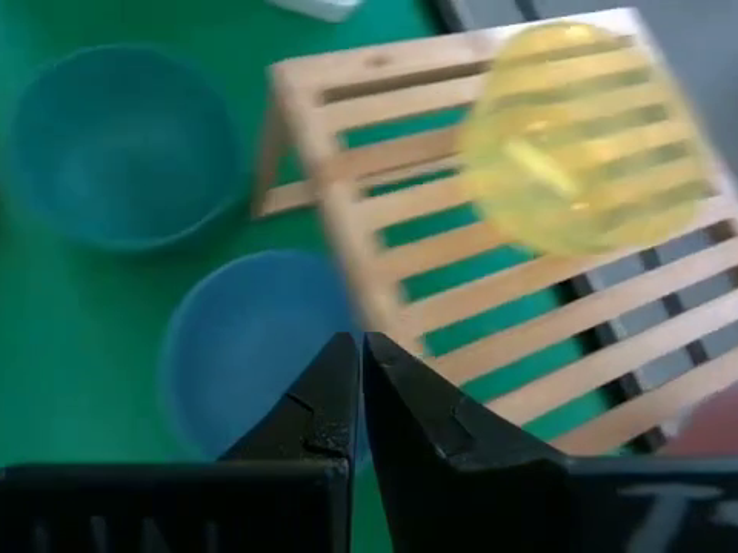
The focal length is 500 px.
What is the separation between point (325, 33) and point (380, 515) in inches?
16.98

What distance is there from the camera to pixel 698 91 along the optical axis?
1.971 m

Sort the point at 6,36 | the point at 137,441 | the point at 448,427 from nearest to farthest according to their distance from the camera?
the point at 448,427 < the point at 137,441 < the point at 6,36

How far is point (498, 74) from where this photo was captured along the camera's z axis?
0.252 metres

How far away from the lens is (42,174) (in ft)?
1.168

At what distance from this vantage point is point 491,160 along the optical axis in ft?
0.859

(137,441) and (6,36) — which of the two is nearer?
(137,441)

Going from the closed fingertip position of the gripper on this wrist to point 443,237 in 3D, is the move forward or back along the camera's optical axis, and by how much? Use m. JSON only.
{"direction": "forward", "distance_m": 0.142}

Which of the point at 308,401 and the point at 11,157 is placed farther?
the point at 11,157

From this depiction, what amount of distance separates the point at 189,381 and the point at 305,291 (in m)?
0.100

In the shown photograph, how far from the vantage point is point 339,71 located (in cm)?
26.1

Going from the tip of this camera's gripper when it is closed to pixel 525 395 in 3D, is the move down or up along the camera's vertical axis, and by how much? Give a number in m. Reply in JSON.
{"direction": "down", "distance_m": 0.037}

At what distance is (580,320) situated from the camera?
264 millimetres

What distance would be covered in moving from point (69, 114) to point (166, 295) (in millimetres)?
166

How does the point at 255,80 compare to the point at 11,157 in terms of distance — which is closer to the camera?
the point at 11,157

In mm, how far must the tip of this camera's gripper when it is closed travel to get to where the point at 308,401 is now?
38

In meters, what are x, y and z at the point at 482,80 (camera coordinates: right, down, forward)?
(0.062, -0.110, 0.287)

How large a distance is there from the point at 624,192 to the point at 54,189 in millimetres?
383

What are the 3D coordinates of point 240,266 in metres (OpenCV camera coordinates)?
(-0.084, -0.006, 0.320)

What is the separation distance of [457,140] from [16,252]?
31.3cm

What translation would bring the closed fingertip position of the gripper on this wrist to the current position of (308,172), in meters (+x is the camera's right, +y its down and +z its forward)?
(-0.031, -0.070, 0.140)

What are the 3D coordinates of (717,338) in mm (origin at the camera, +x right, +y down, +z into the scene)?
(192, 35, 295)

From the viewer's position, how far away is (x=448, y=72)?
11.29 inches

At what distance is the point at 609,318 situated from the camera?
0.270 metres

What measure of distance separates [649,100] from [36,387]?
41.7 cm

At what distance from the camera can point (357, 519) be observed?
14.27 inches

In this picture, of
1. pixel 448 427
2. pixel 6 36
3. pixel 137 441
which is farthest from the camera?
pixel 6 36
